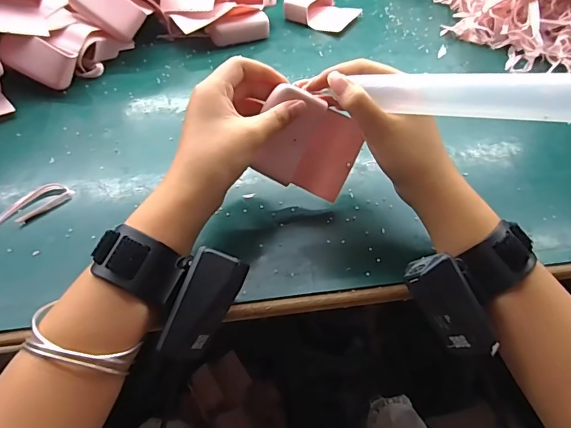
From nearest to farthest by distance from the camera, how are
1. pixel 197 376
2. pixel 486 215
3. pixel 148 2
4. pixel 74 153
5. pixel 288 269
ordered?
pixel 486 215 < pixel 288 269 < pixel 74 153 < pixel 148 2 < pixel 197 376

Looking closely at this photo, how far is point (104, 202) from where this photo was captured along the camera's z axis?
1.203ft

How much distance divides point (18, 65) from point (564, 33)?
0.609 m

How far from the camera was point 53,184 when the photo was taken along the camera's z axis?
0.371 m

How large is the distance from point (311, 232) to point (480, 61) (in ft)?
1.139

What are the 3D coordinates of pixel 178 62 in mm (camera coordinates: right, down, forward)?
(-123, -174, 502)

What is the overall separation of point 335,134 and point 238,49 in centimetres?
23.9

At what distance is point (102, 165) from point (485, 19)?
0.493 metres

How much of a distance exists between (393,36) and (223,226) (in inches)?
14.47

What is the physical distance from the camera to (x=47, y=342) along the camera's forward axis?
250 mm

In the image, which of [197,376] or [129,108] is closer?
[129,108]

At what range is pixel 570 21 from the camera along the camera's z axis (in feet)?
1.675

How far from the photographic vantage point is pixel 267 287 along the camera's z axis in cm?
31.9

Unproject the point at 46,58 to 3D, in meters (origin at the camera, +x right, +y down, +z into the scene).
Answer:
(-0.233, -0.152, 0.430)

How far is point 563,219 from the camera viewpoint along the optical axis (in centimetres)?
36.8

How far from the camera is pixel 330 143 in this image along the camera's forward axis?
0.360m

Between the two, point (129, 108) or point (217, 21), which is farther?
point (217, 21)

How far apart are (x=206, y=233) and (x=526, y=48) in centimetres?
45.2

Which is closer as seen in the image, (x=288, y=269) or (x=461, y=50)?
(x=288, y=269)

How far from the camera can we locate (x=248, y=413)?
696mm

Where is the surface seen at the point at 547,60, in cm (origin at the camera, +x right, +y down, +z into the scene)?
(31.3, -18.3, 51.2)

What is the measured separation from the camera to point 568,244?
0.349 metres

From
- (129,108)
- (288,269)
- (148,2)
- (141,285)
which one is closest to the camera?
(141,285)
